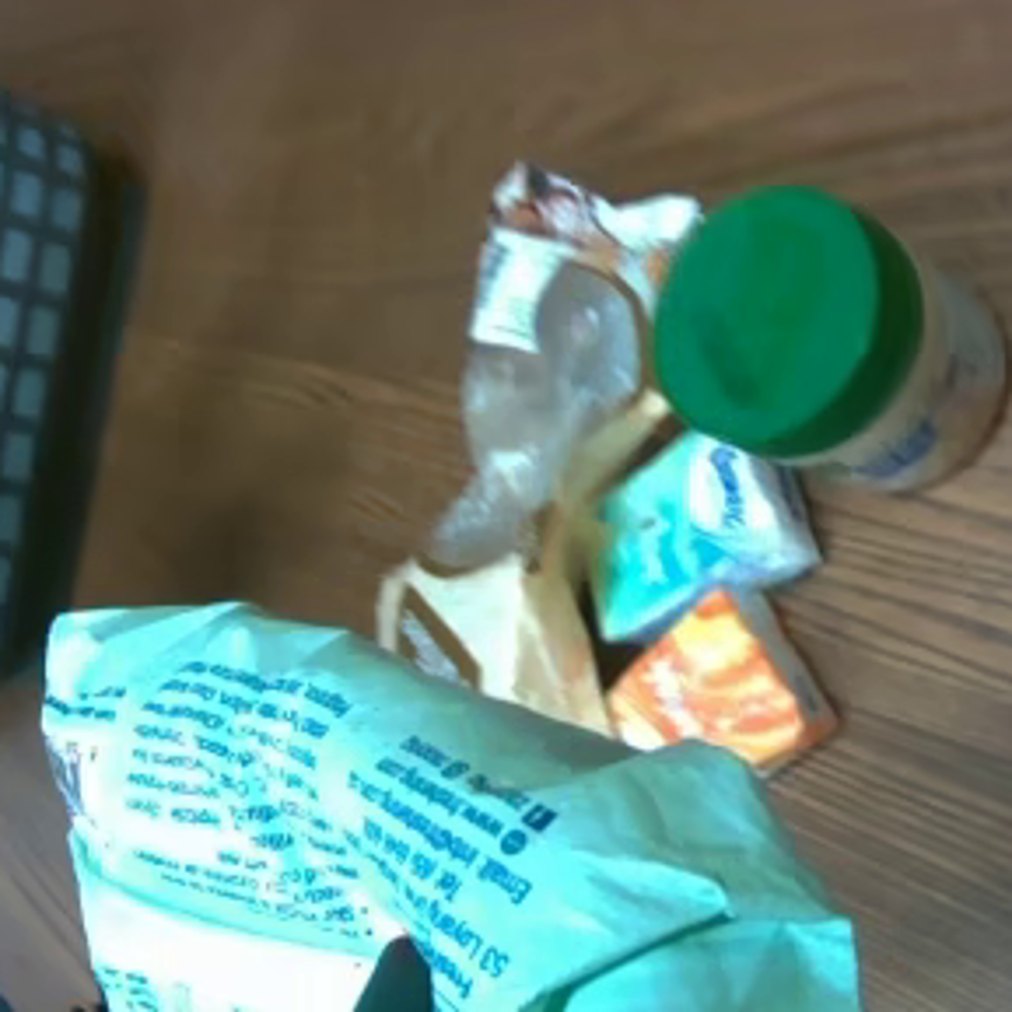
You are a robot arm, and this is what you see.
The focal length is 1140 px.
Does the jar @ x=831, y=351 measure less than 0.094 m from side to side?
Yes.
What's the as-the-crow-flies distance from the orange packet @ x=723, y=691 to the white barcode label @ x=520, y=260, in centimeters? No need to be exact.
16 cm.
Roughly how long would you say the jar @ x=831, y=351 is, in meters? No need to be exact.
0.10 m.
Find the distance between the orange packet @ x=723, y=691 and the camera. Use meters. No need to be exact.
0.34 m.
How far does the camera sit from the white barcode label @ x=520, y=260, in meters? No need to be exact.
0.38 m.
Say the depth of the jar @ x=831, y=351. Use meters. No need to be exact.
0.27 m.
